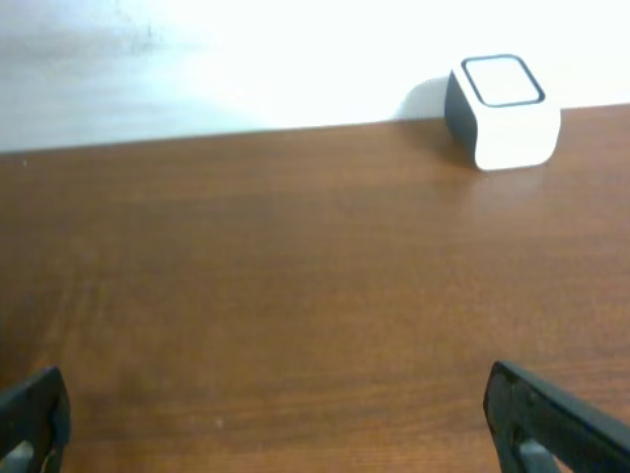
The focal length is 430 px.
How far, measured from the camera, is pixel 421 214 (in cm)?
44.4

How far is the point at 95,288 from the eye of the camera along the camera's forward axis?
14.50 inches

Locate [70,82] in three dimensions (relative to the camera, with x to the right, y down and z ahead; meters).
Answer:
(-0.322, -0.203, 0.533)

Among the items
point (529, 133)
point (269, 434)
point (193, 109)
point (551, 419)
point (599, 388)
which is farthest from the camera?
point (193, 109)

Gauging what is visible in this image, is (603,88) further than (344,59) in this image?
Yes

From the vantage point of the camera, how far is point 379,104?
1.940 feet

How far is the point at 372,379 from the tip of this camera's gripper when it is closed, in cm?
22.2

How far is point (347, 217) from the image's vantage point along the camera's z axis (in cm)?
44.2

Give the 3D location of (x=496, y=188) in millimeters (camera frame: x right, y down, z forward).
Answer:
(195, -52, 476)

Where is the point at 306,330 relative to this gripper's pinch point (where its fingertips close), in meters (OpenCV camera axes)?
(0.001, 0.039, 0.239)

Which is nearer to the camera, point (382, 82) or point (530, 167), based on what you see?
point (530, 167)

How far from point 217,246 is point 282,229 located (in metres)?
0.068

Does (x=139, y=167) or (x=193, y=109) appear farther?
(x=193, y=109)

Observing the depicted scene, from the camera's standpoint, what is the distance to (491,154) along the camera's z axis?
48.8 centimetres

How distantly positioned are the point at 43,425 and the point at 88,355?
0.863ft

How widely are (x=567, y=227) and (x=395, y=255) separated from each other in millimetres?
171

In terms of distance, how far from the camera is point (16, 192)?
493 mm

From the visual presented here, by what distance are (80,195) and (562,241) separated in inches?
20.27

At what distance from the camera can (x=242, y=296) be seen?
361mm

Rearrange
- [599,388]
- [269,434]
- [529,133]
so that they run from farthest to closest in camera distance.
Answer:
[529,133], [599,388], [269,434]

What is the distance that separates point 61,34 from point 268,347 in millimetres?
468

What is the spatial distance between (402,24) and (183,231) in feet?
1.194

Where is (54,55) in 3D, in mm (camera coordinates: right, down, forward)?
(-330, -229, 512)

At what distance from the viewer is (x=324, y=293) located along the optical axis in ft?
1.190

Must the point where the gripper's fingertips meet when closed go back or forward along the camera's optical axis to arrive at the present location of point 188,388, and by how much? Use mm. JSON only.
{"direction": "forward", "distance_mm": 200}

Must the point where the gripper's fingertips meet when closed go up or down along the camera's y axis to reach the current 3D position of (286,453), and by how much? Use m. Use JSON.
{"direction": "down", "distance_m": 0.100}

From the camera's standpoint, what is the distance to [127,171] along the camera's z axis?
0.522m
